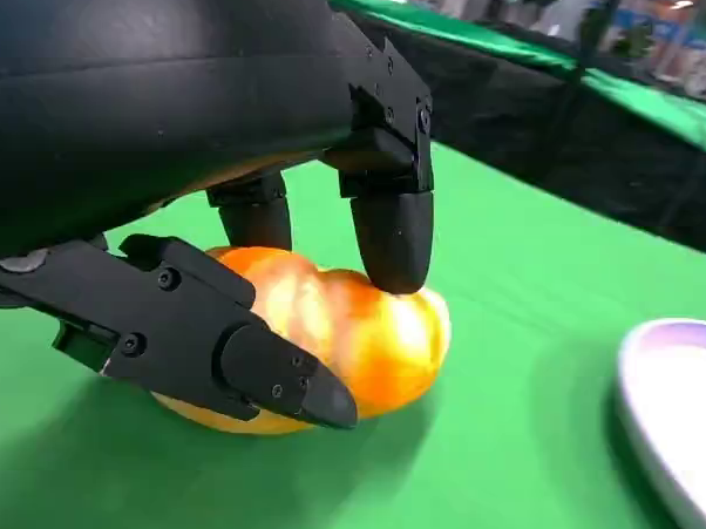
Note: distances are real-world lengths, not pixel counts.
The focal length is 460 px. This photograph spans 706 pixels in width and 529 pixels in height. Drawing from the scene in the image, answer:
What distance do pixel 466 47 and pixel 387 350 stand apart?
75.1cm

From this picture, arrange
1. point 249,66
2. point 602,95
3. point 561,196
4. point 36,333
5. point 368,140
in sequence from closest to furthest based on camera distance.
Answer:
point 249,66 → point 368,140 → point 36,333 → point 602,95 → point 561,196

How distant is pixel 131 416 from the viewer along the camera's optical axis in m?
0.15

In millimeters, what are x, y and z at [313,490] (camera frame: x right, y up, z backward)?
(-13, -73, -148)

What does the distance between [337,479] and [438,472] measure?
1.49 inches

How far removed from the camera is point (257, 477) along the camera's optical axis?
0.483 ft

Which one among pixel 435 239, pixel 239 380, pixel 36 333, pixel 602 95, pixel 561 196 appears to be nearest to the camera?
pixel 239 380

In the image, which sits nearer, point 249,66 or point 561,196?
point 249,66

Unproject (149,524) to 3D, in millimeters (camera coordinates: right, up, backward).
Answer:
(-57, -73, -128)

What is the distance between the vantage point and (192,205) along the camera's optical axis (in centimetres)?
29.3

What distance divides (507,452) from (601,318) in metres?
0.16

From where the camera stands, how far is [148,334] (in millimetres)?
80

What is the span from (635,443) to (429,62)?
737mm

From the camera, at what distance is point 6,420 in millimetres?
144

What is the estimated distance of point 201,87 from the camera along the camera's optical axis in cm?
6.2

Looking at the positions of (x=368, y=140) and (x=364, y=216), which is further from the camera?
(x=364, y=216)

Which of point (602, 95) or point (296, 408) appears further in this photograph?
point (602, 95)

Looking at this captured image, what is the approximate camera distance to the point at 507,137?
811 mm

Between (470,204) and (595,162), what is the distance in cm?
49.2

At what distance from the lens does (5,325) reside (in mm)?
175

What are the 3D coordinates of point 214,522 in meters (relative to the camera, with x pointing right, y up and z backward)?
(-0.040, -0.075, -0.132)

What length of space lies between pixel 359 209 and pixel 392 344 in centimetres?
4.3

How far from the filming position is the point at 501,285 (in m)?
0.30
